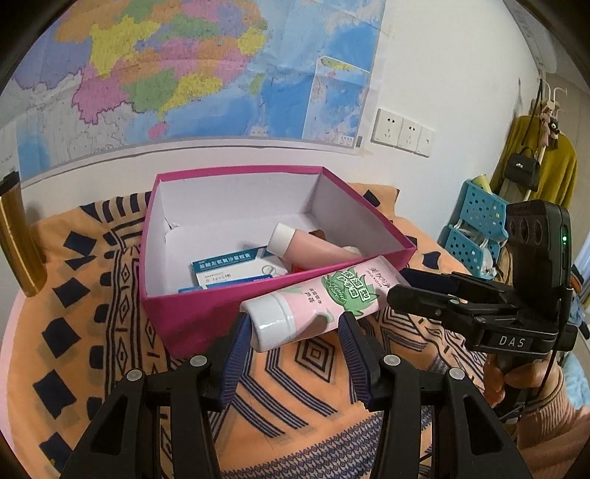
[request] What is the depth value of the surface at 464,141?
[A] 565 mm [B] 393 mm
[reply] [A] 565 mm
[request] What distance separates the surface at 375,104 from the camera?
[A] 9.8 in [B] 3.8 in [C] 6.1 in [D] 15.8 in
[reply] [D] 15.8 in
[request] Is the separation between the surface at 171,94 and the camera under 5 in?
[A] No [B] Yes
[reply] [A] No
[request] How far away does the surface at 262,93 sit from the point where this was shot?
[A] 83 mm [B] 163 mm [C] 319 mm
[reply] [C] 319 mm
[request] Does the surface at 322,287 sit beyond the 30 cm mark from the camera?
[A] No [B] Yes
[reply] [A] No
